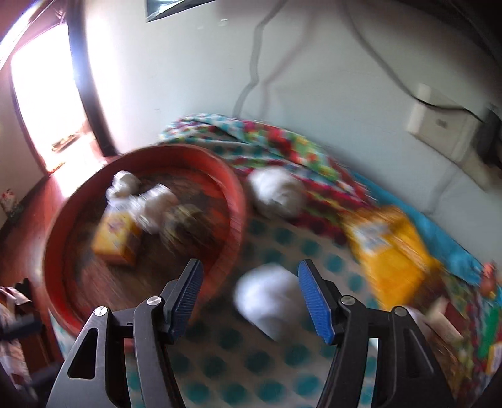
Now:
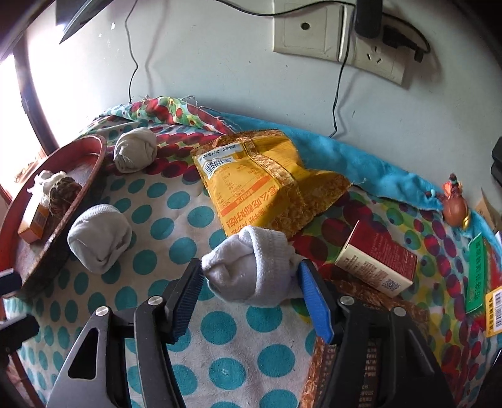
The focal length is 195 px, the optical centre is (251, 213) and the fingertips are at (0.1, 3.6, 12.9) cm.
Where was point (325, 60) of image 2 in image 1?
[447, 158]
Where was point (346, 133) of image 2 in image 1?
[434, 212]
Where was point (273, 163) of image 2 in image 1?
[412, 251]
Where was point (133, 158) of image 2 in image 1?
[291, 210]
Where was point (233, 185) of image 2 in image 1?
[391, 267]
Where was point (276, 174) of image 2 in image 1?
[420, 266]
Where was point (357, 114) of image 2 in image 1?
[448, 202]
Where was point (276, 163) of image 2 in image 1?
[414, 252]
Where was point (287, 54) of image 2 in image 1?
[422, 141]
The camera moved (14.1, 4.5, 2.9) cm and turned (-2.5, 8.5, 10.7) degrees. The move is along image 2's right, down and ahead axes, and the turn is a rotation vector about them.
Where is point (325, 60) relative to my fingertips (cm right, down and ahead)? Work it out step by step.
In image 1: (447, 158)
Lens distortion: large, but it has little effect on this depth
With the camera's turn undone = (447, 158) rotated by (2.5, -8.5, -10.7) degrees = (386, 126)
Disparity in y = 126 - 60 = 66 px
Pixels from centre = 126 - 213 = -87 px
Depth = (focal length * move down - pixels from centre * move ahead) / disparity = (195 * 4.5 - (-87) * 2.9) / 66 = (877.5 - (-252.3)) / 66 = 1129.8 / 66 = 17.1 cm
Right of the camera: about 9.2 cm
Down from the camera: about -18.8 cm
From the fingertips = (right, down, depth) - fingertips = (9.2, -18.8, 17.1) - (0.1, 3.6, 12.9) = (9.1, -22.4, 4.2) cm
Would the fingertips close on that exact spot? no
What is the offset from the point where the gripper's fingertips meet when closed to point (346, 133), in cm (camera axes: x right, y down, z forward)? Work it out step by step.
In image 1: (434, 212)
Lens distortion: large, but it has little effect on this depth
With the camera's turn undone = (434, 212) rotated by (2.5, -8.5, -10.7) degrees = (383, 176)
Disparity in y = 176 - 133 = 43 px
Pixels from centre = 176 - 213 = -37 px
Depth = (focal length * move down - pixels from centre * move ahead) / disparity = (195 * 4.5 - (-37) * 2.9) / 43 = (877.5 - (-107.3)) / 43 = 984.8 / 43 = 22.9 cm
Right of the camera: about 13.1 cm
Down from the camera: about -11.0 cm
From the fingertips = (right, down, depth) - fingertips = (13.1, -11.0, 22.9) - (0.1, 3.6, 12.9) = (13.0, -14.6, 10.0) cm
Would the fingertips close on that exact spot? no
